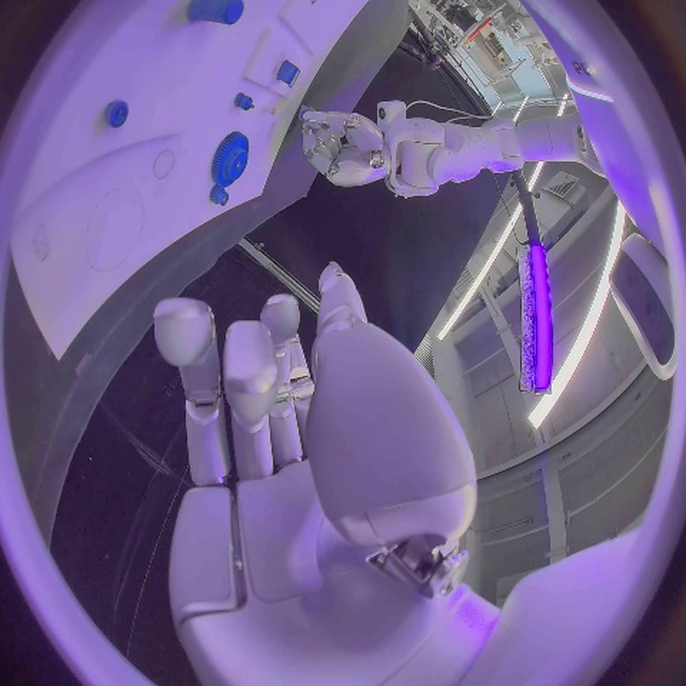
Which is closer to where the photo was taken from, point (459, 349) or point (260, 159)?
Point (260, 159) is nearer.
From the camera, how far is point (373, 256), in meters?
That's 1.156 metres.
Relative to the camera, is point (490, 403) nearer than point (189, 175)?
no
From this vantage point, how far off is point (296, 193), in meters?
0.600 metres or so.
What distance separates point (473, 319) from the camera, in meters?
Roughly 2.830 metres from the viewpoint.
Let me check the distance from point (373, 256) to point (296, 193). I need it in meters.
roughly 0.672 metres
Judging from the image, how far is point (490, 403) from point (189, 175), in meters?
I'd say 3.164 metres.
